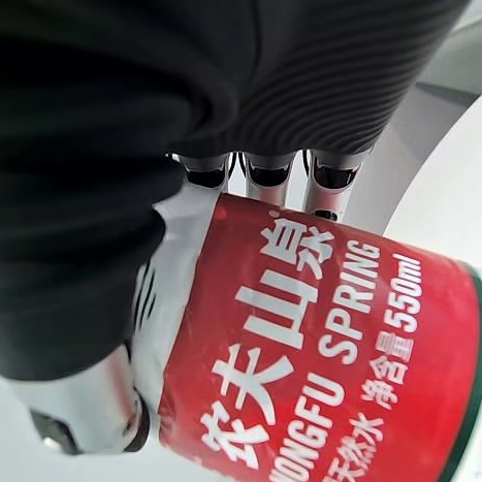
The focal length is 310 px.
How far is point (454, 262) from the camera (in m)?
0.092
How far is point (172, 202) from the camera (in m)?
0.093
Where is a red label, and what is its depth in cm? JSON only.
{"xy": [314, 351], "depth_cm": 7.6}
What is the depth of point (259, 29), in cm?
4.4
